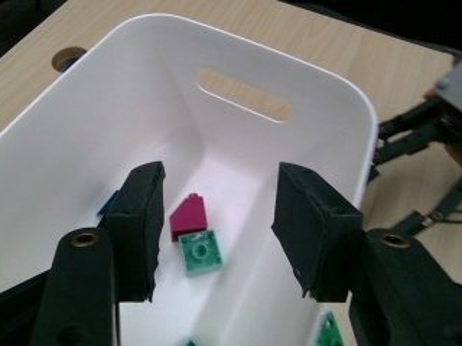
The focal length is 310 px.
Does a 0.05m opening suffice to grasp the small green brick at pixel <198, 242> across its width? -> yes
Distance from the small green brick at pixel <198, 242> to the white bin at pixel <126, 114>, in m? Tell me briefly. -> The distance is about 0.126m.
